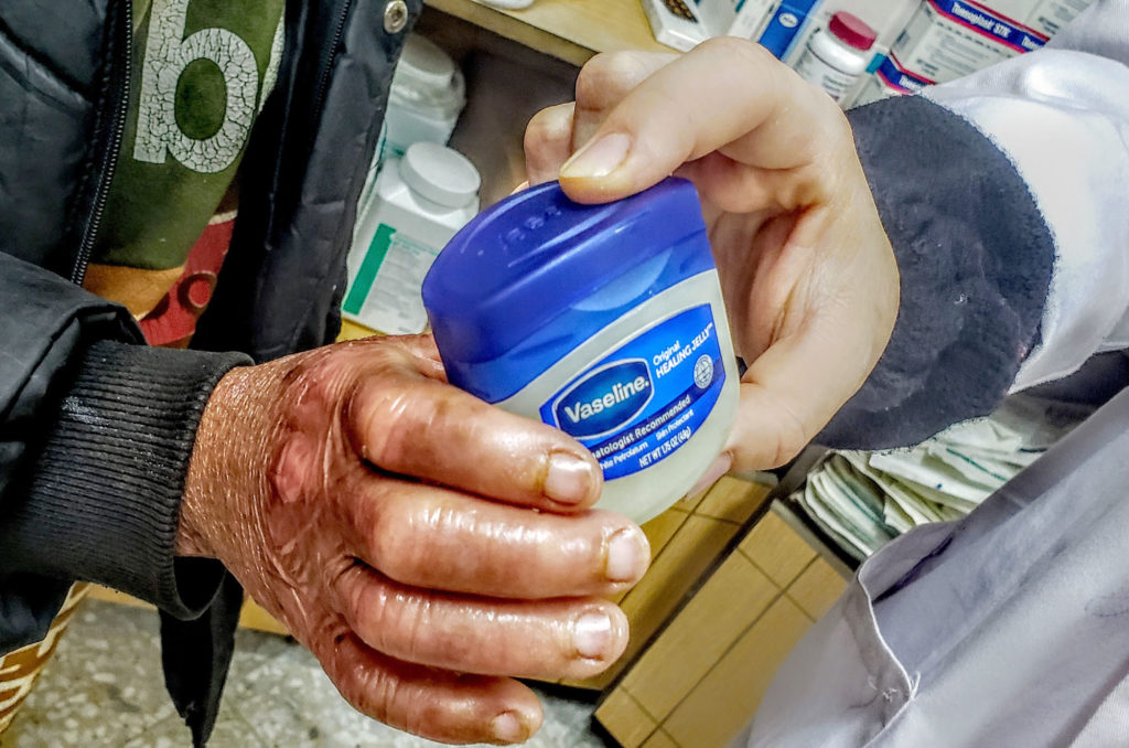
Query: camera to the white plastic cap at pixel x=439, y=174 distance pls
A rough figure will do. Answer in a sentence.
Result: The z-distance from the camera to the white plastic cap at pixel x=439, y=174 is 17 inches.
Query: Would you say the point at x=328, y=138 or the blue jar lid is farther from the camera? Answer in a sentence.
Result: Of the pair the point at x=328, y=138 and the blue jar lid, the one farther out is the point at x=328, y=138.
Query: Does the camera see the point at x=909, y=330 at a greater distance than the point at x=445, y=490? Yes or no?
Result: yes
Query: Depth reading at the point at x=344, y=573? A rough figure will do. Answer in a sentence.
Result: Looking through the camera, the point at x=344, y=573 is about 7 inches away.
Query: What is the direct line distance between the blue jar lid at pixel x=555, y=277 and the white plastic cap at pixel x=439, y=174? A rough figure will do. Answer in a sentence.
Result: From the blue jar lid at pixel x=555, y=277 to the white plastic cap at pixel x=439, y=174 it is 11 inches.
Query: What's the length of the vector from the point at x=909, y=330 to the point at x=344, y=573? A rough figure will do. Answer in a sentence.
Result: The Euclidean distance from the point at x=909, y=330 to the point at x=344, y=573 measures 8 inches.
